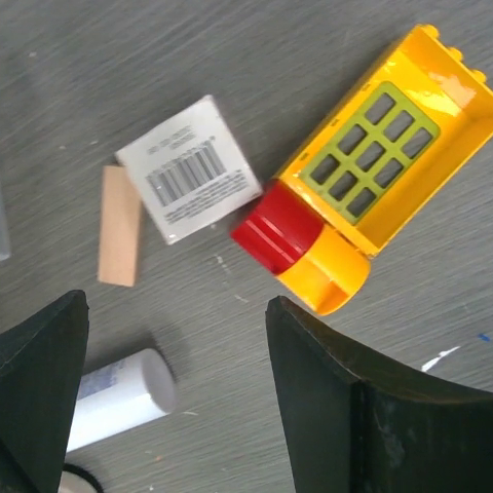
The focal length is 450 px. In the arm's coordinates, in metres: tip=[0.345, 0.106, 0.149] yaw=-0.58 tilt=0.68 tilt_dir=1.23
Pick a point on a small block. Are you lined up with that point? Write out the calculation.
Small block: at (121, 200)
Spot straight below the gripper: (220, 234)
Gap right in the picture ≈ -0.059 m
Gap up in the picture ≈ 0.021 m
Picture right, in the arm's axes = (cos(yaw), sin(yaw)) = (cos(-0.58), sin(-0.58)) = (0.836, -0.548)
Picture up, in the arm's axes = (-sin(yaw), cos(yaw)) = (0.548, 0.836)
Move = gap right · picture right + gap up · picture up = -0.059 · (0.836, -0.548) + 0.021 · (0.548, 0.836) = (-0.038, 0.050) m
Goal = tip + move = (0.345, 0.106) + (-0.038, 0.050) = (0.307, 0.156) m
Distance to move = √((-0.038)² + 0.050²) = 0.063 m
Lined up (within 0.02 m)? 0.063 ≥ 0.02, so no
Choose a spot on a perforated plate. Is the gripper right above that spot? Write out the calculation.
Perforated plate: at (387, 133)
Spot straight below the gripper: (220, 234)
Gap right in the picture ≈ 0.094 m
Gap up in the picture ≈ 0.061 m
Picture right, in the arm's axes = (cos(yaw), sin(yaw)) = (cos(-0.58), sin(-0.58)) = (0.836, -0.548)
Picture up, in the arm's axes = (-sin(yaw), cos(yaw)) = (0.548, 0.836)
Move = gap right · picture right + gap up · picture up = 0.094 · (0.836, -0.548) + 0.061 · (0.548, 0.836) = (0.112, -0.001) m
Goal = tip + move = (0.345, 0.106) + (0.112, -0.001) = (0.457, 0.105) m
Distance to move = √(0.112² + (-0.001)²) = 0.112 m
Lined up (within 0.02 m)? 0.112 ≥ 0.02, so no
